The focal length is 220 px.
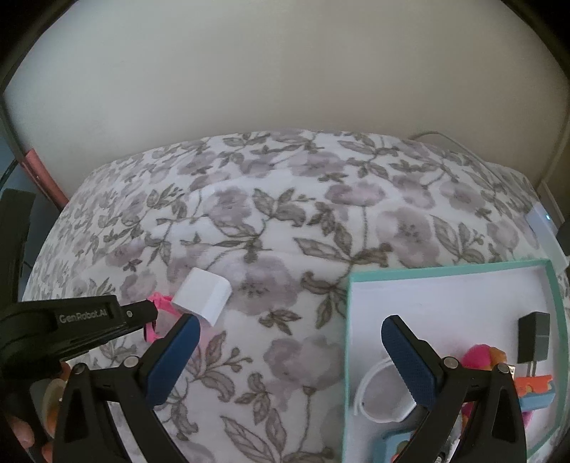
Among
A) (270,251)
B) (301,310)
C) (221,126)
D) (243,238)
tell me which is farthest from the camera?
(221,126)

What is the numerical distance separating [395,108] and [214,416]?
48.2 cm

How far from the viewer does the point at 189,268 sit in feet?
0.730

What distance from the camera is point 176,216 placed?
27.3 cm

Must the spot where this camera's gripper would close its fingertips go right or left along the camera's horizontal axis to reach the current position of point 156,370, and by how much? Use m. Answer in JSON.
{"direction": "left", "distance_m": 0.050}

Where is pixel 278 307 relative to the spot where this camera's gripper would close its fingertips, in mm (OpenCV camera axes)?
(-11, 13, 60)

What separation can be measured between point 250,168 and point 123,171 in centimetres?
39.3

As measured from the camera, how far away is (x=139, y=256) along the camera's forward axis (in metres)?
0.247

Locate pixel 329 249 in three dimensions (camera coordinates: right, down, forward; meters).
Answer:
(0.040, -0.002, 0.212)

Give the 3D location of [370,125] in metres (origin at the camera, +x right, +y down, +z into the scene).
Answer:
(0.146, -0.225, 0.326)

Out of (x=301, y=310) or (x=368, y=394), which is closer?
(x=368, y=394)

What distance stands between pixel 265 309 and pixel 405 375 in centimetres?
13.6

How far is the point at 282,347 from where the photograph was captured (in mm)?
170

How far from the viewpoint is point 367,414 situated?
11.4 centimetres

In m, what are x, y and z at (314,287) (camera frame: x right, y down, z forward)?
(0.022, 0.032, 0.192)

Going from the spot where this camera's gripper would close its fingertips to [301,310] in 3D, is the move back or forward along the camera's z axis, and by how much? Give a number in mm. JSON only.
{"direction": "forward", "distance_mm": 56}

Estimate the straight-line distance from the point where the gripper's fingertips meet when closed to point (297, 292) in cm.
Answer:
6.5

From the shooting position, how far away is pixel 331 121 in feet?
1.116

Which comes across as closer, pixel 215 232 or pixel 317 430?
pixel 317 430

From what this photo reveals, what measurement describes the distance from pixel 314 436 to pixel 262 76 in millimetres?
486

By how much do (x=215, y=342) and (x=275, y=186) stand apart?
0.191 meters

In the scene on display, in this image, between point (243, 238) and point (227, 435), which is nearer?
point (227, 435)

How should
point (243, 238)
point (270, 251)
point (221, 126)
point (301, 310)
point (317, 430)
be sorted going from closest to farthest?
1. point (317, 430)
2. point (301, 310)
3. point (270, 251)
4. point (243, 238)
5. point (221, 126)

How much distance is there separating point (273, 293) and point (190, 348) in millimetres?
112

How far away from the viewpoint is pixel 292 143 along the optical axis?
12.58 inches

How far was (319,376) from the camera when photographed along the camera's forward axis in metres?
0.153

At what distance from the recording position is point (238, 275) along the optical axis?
0.204 m
